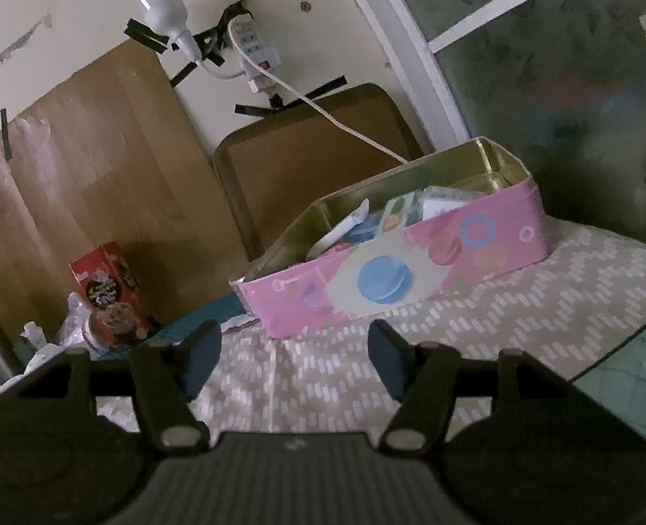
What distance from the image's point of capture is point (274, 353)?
0.307 m

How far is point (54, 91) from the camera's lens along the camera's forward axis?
51.4 centimetres

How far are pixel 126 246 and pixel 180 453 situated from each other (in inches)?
24.54

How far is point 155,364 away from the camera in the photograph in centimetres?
8.1

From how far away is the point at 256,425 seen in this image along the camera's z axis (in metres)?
0.231

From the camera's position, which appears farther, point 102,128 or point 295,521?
point 102,128

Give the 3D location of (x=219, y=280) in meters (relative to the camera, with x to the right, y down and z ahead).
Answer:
(-0.179, 0.032, 0.642)

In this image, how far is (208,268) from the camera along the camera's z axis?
0.635m

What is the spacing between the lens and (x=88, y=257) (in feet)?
1.726

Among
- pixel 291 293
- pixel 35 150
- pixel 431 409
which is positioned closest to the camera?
pixel 431 409

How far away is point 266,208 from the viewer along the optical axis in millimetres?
643

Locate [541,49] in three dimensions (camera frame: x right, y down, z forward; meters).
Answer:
(0.277, -0.261, 0.359)

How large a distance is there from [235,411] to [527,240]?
251mm

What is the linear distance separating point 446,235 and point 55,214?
633 millimetres

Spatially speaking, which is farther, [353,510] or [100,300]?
[100,300]

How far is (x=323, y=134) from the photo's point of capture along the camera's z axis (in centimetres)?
63.7

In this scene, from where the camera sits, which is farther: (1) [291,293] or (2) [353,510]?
(1) [291,293]

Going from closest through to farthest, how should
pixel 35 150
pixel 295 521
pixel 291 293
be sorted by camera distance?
pixel 295 521, pixel 291 293, pixel 35 150

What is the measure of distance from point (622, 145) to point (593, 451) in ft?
1.476

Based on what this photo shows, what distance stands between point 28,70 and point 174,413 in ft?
2.642

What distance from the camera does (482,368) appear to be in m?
0.084

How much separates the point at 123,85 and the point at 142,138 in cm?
11.2

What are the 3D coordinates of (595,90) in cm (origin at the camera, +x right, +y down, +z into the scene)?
(32.1, -19.5, 32.2)
